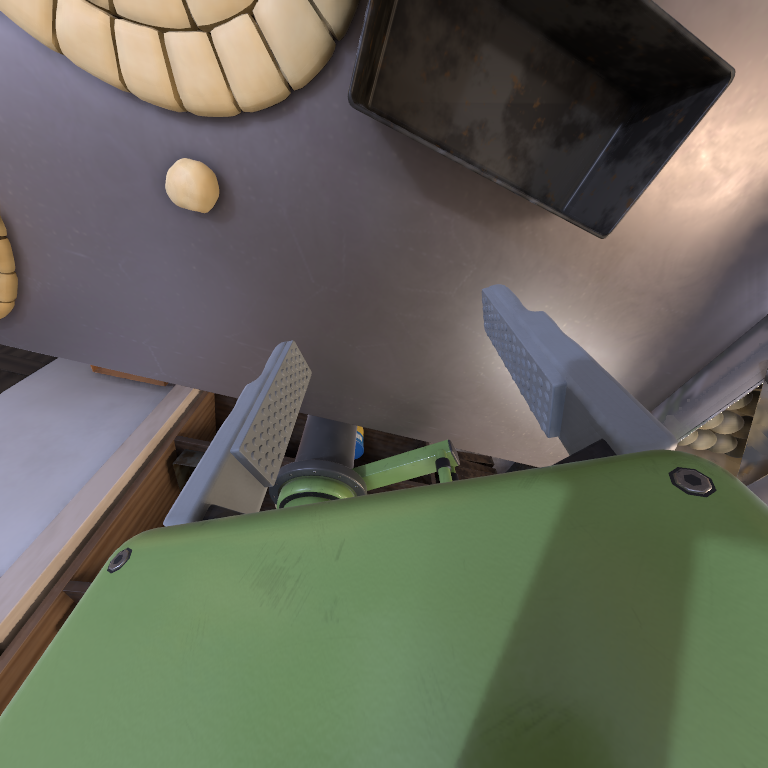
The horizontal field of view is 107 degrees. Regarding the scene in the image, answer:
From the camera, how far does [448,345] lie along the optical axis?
411 mm

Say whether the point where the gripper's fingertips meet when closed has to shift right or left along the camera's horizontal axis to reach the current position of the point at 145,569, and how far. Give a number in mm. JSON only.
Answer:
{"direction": "left", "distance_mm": 45}

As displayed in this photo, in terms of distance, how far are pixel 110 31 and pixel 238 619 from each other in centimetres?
39.5

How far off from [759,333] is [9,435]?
6.417ft

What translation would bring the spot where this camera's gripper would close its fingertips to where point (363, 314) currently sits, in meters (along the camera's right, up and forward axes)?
(-0.030, 0.067, 0.236)

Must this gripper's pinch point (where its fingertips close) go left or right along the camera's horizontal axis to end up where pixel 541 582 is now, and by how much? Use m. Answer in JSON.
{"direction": "right", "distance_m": 0.017}

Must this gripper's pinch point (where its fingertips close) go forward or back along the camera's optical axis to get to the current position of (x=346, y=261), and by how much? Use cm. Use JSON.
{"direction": "forward", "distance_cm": 19.4}

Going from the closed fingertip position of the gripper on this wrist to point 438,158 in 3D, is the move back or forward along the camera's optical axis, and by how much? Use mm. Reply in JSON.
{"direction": "forward", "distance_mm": 134}

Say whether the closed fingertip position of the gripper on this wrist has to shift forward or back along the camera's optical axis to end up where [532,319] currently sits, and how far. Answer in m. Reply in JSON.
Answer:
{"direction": "back", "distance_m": 0.047}

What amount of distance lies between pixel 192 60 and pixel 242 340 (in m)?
0.269

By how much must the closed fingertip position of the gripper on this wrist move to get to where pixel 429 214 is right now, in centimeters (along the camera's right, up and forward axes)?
(4.7, 15.8, 16.4)

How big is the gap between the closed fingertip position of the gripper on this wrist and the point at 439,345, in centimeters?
27.9

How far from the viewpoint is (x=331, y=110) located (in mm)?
257

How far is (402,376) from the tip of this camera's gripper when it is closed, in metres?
0.303

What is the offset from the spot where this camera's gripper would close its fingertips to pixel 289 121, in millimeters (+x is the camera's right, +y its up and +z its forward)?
(-89, 216, 117)

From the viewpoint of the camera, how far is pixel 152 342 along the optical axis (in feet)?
1.332

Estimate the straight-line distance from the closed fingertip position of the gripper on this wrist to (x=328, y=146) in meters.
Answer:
0.246

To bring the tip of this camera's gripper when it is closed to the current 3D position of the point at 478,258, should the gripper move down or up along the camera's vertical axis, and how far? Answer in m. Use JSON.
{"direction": "up", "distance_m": 0.123}

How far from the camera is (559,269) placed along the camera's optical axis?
13.56 inches

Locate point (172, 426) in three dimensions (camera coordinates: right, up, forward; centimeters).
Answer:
(-92.7, -18.6, 124.4)
